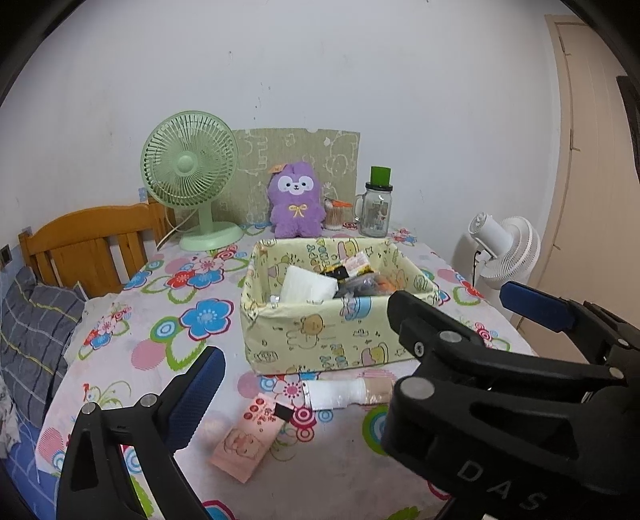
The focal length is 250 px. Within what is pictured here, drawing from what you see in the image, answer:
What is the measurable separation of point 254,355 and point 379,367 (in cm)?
14.2

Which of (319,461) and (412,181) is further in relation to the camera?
(412,181)

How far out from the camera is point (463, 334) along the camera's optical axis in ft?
0.216

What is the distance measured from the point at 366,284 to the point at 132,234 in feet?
2.444

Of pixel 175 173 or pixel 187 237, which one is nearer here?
pixel 175 173

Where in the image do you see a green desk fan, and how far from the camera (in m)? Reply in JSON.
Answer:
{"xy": [192, 176], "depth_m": 0.409}

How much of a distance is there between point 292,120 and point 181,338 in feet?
1.978

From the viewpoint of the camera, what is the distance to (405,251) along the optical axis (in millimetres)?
569

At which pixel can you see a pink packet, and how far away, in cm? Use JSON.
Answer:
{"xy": [248, 444], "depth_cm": 17.2}

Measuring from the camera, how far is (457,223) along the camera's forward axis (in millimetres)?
817

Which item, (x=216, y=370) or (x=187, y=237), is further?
(x=187, y=237)

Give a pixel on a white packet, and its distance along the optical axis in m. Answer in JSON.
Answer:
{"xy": [308, 285], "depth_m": 0.279}

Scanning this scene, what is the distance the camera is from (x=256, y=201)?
67.7 centimetres

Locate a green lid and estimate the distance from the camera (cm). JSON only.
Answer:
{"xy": [381, 176], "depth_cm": 56.5}

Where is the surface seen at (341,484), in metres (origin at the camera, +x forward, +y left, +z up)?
(0.151, -0.016, -0.170)

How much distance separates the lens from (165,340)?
0.921 ft

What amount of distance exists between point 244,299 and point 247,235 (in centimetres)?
45.0

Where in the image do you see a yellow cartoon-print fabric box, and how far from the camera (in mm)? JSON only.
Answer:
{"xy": [320, 336], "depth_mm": 223}

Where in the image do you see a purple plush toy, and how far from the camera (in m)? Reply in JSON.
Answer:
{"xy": [296, 204], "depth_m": 0.579}

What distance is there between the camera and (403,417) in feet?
0.141

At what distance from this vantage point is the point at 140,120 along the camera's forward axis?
18.23 inches

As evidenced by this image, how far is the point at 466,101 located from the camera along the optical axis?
58.2 cm

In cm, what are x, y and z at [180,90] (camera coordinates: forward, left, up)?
(45.4, 40.6, 53.9)
